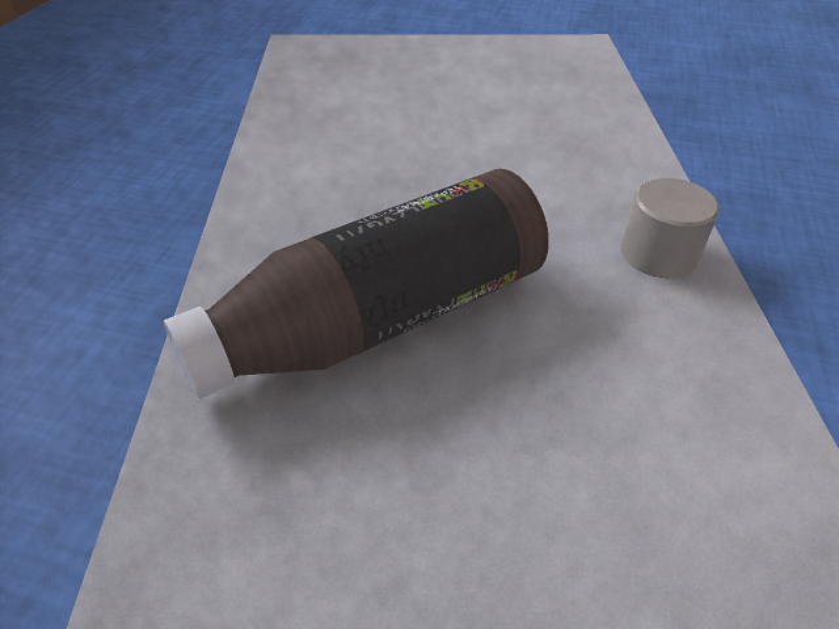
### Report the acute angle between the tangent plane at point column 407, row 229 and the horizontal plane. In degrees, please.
about 13 deg

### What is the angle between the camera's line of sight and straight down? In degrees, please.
about 45 deg

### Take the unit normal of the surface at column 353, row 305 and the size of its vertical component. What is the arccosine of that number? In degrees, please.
about 58 deg

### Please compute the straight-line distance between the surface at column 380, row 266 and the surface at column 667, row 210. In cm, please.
about 13.1 cm

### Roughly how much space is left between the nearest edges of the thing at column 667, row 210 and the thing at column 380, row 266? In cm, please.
about 4.7 cm

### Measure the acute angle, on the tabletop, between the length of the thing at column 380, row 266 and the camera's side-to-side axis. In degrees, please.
about 33 deg

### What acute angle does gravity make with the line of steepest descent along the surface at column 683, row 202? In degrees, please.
about 90 deg

